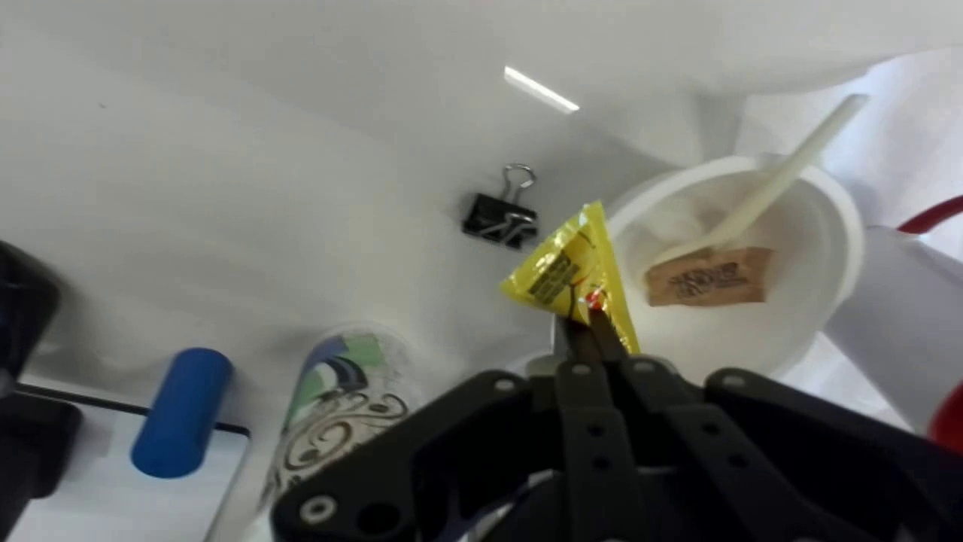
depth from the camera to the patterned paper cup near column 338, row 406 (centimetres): 23.7
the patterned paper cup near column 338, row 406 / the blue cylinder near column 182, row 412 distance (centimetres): 7.9
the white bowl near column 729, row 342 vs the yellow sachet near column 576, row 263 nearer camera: yellow sachet
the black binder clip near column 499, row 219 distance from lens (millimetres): 270
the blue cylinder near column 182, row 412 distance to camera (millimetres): 255
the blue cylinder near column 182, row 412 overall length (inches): 2.6
